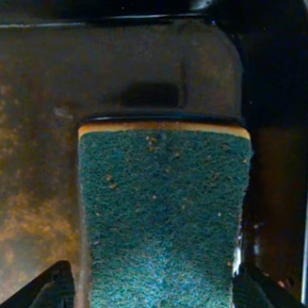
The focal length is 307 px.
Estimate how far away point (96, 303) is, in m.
0.093
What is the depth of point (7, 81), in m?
0.109
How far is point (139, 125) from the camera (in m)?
0.086
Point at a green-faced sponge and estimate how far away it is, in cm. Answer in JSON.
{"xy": [161, 226], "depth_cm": 9.0}
